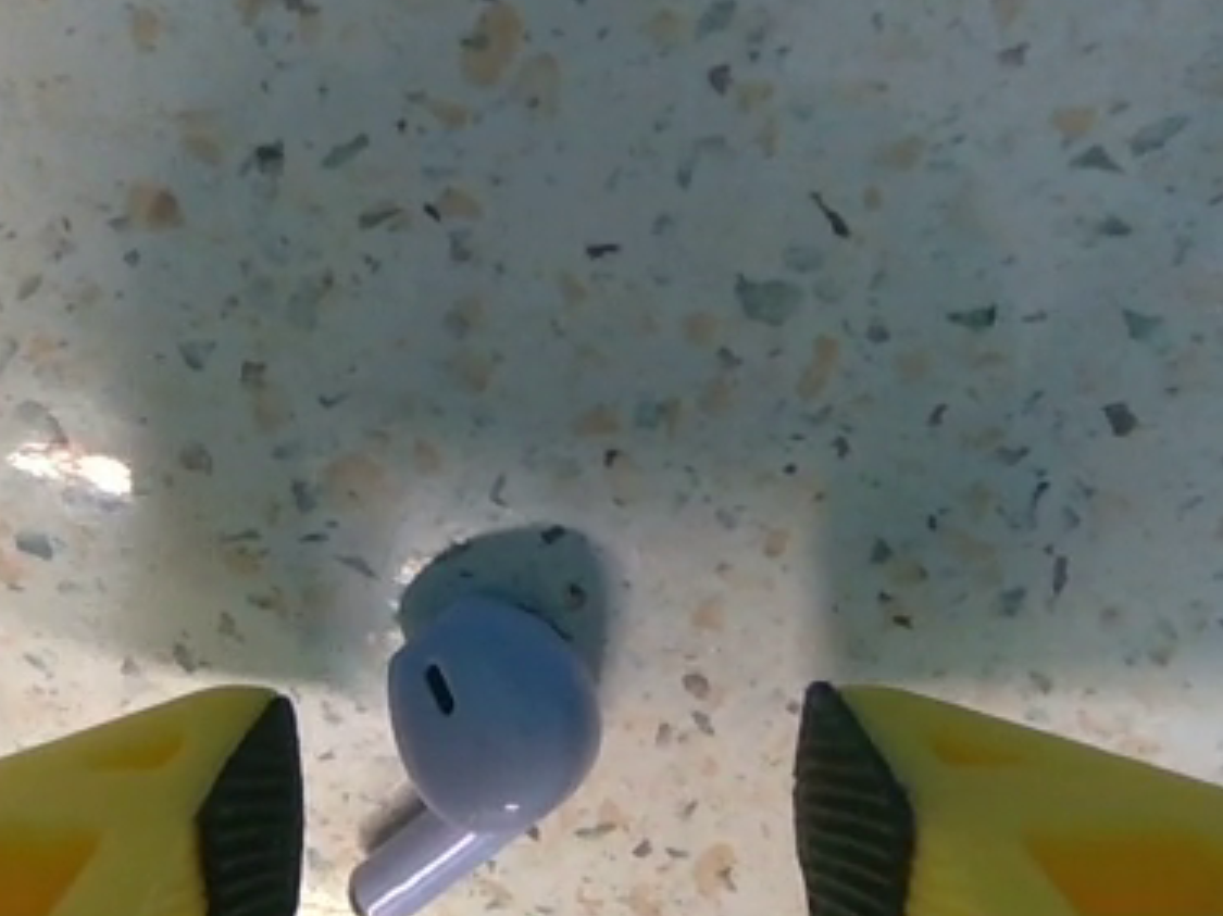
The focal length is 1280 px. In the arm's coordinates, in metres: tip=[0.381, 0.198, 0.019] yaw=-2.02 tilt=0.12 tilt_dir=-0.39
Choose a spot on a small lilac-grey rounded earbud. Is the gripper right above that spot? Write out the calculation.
Small lilac-grey rounded earbud: at (494, 699)
Spot straight below the gripper: (548, 747)
Error right in the picture ≈ -0.004 m
Error up in the picture ≈ 0.005 m
Picture right, in the arm's axes = (cos(yaw), sin(yaw)) = (cos(-2.02), sin(-2.02)) = (-0.434, -0.901)
Picture up, in the arm's axes = (-sin(yaw), cos(yaw)) = (0.901, -0.434)
Move = error right · picture right + error up · picture up = -0.004 · (-0.434, -0.901) + 0.005 · (0.901, -0.434) = (0.006, 0.001) m
Goal = tip + move = (0.381, 0.198) + (0.006, 0.001) = (0.387, 0.199) m
Distance to move = √(0.006² + 0.001²) = 0.006 m
Lined up (within 0.02 m)? 0.006 < 0.02, so yes
